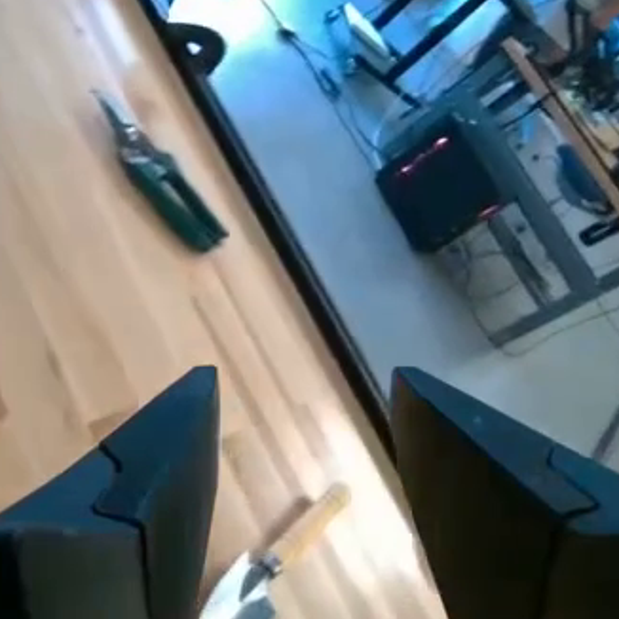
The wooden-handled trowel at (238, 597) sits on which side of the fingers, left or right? Left, as far as I can tell.
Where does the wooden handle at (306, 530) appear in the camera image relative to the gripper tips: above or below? The wooden handle at (306, 530) appears below the gripper tips in the camera image.
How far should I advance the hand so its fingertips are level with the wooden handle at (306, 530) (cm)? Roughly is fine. 26cm in the pointing direction.
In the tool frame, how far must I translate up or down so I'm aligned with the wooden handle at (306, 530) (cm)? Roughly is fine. Move 27cm down.
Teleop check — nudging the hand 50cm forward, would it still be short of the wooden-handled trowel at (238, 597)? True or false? False.
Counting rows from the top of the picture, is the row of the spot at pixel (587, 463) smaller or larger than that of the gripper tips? The row number is larger for the spot at pixel (587, 463).
